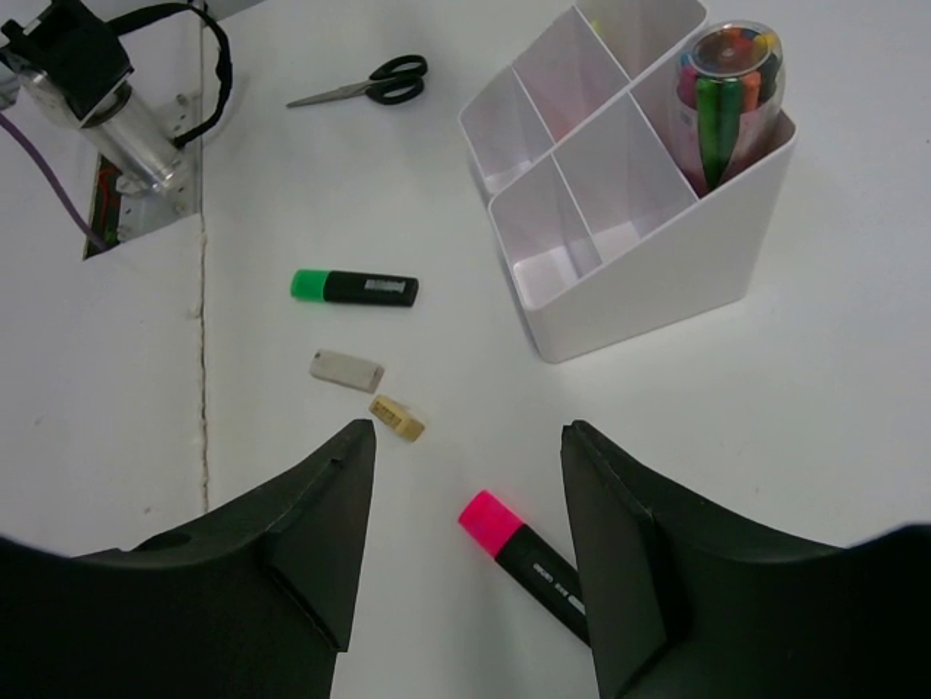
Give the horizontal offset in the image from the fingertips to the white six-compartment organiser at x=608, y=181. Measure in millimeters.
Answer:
It's 94 mm to the right.
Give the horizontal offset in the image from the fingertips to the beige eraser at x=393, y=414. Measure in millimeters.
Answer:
It's 49 mm to the left.
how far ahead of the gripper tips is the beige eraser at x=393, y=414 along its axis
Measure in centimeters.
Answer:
Still 13.5 cm.
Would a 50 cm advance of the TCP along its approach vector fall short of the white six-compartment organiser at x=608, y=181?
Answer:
nope
